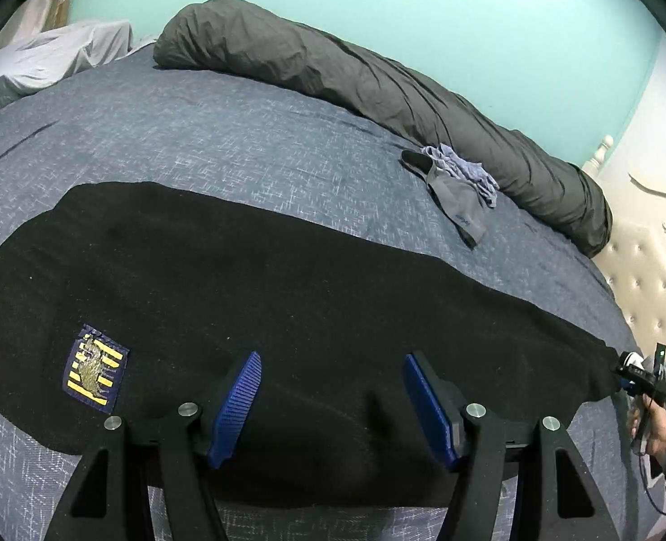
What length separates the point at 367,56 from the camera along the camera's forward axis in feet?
2.082

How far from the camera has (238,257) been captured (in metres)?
0.172

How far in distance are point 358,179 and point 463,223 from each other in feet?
0.616

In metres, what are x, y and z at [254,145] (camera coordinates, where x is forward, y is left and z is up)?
(0.345, 0.108, 0.173)

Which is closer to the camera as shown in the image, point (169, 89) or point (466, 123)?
point (169, 89)

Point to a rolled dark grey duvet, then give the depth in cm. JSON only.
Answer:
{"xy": [375, 81], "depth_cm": 60.9}

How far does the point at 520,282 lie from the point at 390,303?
1.160 feet

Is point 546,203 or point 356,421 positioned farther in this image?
point 546,203

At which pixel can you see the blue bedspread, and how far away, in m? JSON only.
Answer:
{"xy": [195, 122], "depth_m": 0.347}

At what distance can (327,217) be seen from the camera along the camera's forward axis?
289 mm

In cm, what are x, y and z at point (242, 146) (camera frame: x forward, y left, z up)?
(33.5, 12.2, 16.9)

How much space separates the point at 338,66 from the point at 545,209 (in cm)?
80.9

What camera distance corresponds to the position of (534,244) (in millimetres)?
609

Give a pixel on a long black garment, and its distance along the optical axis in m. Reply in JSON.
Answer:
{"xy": [285, 297], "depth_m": 0.171}

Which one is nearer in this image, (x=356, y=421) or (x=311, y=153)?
(x=356, y=421)

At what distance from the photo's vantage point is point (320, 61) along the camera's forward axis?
55.8 cm

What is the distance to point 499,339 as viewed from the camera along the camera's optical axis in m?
0.217

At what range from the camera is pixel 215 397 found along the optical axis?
79 mm

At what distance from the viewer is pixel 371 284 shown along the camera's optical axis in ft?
0.668

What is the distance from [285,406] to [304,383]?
1.8cm

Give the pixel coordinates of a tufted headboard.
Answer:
(645, 266)
